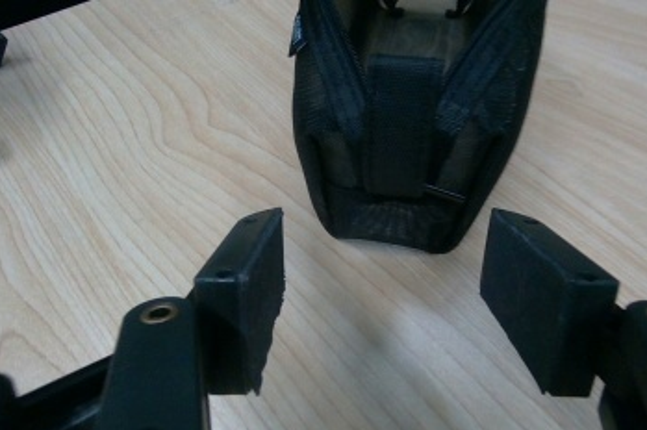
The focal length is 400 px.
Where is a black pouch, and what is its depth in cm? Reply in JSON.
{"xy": [414, 78], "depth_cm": 10.3}
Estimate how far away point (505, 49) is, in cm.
12.4
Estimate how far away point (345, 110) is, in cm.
12.8
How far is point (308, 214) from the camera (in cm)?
17.8
